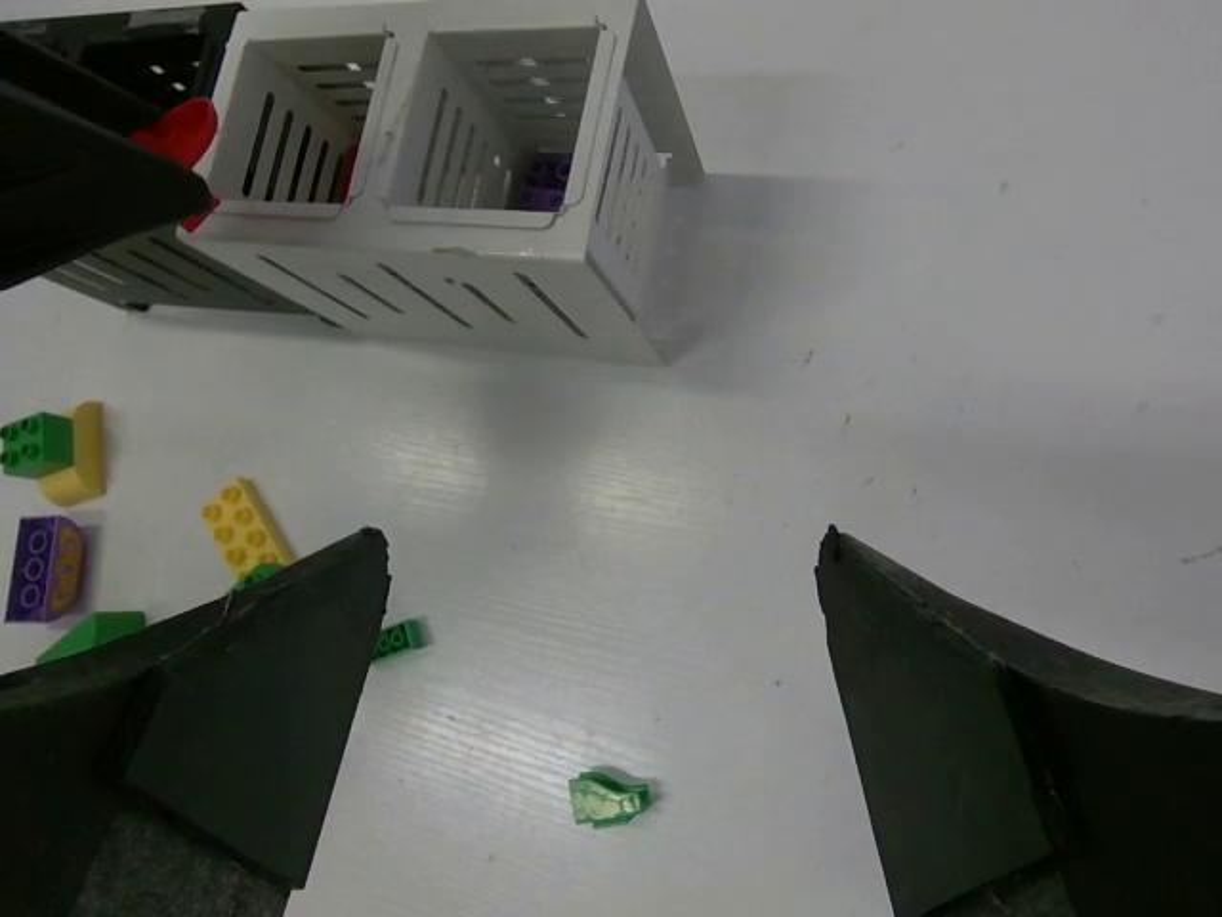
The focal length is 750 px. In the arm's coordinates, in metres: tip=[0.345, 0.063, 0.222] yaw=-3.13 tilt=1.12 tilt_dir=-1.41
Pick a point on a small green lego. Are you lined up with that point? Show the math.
Small green lego: at (613, 799)
Spot straight below the gripper: (750, 590)
Gap right in the picture ≈ -0.061 m
Gap up in the picture ≈ -0.092 m
Picture right, in the arm's axes = (cos(yaw), sin(yaw)) = (cos(-3.13), sin(-3.13)) = (-1.000, -0.012)
Picture up, in the arm's axes = (-sin(yaw), cos(yaw)) = (0.012, -1.000)
Move = gap right × picture right + gap up × picture up = -0.061 × (-1.000, -0.012) + (-0.092) × (0.012, -1.000) = (0.060, 0.093) m
New position = tip + move = (0.345, 0.063) + (0.060, 0.093) = (0.405, 0.156) m
Distance to move = √(0.060² + 0.093²) = 0.111 m
Lined up (within 0.02 m)? 0.111 ≥ 0.02, so no
